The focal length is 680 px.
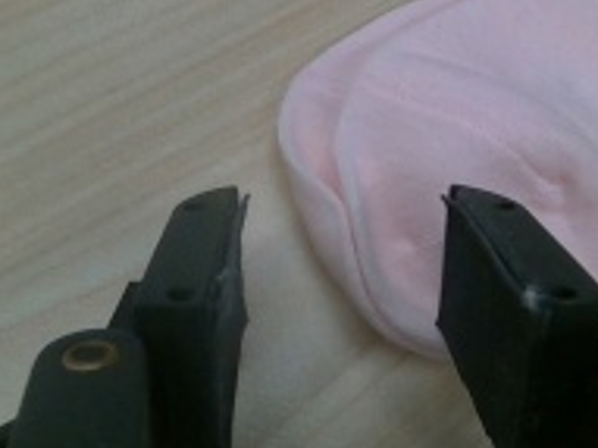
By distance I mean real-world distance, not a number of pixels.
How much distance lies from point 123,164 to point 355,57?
0.159 ft

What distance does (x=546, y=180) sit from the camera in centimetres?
11.1

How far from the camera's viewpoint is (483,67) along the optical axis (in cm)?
12.5

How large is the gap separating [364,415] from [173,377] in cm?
5.3

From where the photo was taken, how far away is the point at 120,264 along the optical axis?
0.122 m

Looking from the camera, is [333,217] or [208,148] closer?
[333,217]

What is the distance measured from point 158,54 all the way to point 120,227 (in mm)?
39

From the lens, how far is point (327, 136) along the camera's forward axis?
0.372 feet

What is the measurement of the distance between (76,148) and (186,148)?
0.021m

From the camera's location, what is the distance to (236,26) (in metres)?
0.144

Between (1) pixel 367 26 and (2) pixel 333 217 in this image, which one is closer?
(2) pixel 333 217

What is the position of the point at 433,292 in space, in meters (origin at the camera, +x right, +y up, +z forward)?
(0.020, -0.010, 0.101)

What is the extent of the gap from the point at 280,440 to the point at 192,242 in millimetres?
46

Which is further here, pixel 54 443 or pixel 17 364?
pixel 17 364

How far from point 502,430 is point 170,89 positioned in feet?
0.304

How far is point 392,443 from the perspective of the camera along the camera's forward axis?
0.381 feet

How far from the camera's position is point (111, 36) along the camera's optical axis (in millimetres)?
140

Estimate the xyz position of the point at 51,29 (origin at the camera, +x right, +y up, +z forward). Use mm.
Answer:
(-52, 41, 139)

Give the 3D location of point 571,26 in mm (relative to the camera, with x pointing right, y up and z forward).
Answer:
(54, 39, 135)

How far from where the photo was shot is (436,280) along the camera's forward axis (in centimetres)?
10.2

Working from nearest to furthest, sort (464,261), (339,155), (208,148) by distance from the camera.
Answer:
1. (464,261)
2. (339,155)
3. (208,148)

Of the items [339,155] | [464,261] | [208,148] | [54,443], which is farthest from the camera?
[208,148]

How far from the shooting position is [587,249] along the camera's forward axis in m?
0.105
